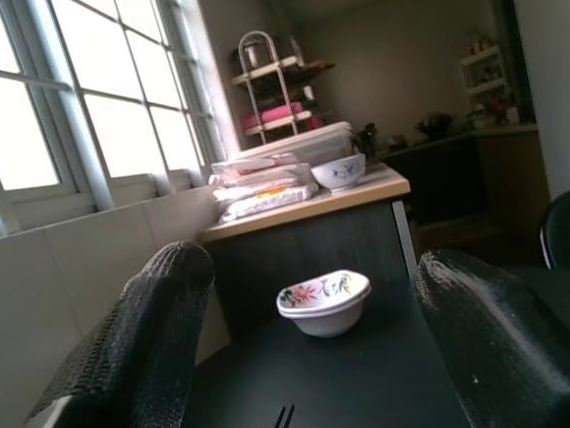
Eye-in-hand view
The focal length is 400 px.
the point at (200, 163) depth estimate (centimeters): 104.6
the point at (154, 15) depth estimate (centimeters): 105.3
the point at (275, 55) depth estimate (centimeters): 123.9
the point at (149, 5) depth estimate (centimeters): 104.3
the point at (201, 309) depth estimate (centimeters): 10.0
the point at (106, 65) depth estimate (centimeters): 81.4
